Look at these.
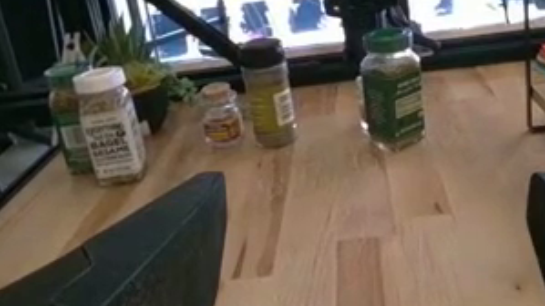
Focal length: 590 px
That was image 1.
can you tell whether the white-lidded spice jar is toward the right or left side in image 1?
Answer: left
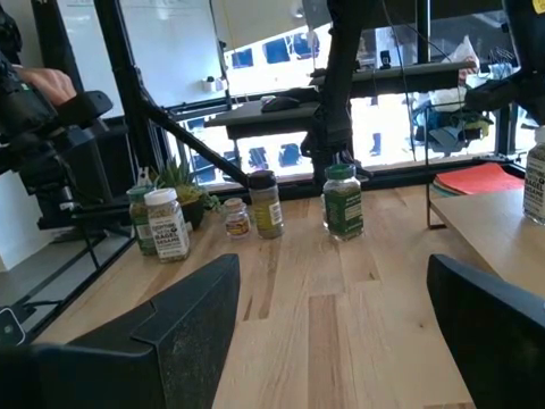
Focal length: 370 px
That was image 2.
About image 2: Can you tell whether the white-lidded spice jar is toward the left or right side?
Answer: left
